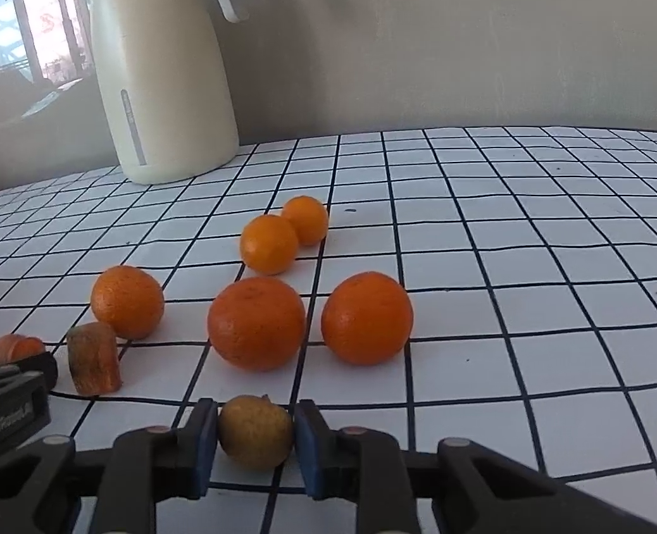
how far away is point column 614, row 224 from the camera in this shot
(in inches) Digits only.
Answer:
11.4
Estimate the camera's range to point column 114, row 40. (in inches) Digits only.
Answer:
15.3
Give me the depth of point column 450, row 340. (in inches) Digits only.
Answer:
8.3
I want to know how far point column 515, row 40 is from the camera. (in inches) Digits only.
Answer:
19.0
